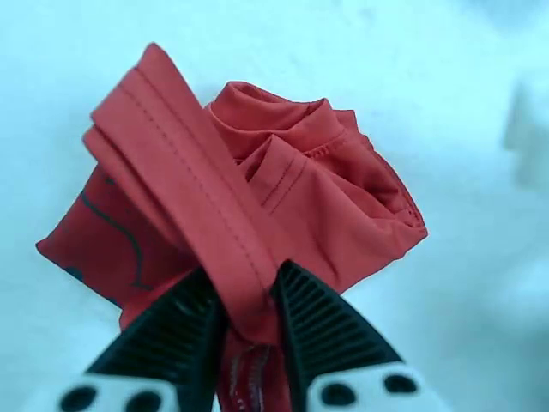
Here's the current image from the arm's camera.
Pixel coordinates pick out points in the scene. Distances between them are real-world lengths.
The spot at pixel column 472, row 400 lies at a distance from the spot at pixel column 509, row 381 of about 0.025 m.
The spot at pixel column 15, row 390 lies at a distance from the spot at pixel column 209, row 76 of about 0.235 m.
The spot at pixel column 53, row 278 lies at a distance from the spot at pixel column 208, row 75 of about 0.149 m.
The distance between the lens and the spot at pixel column 15, row 390 is 0.249 m.
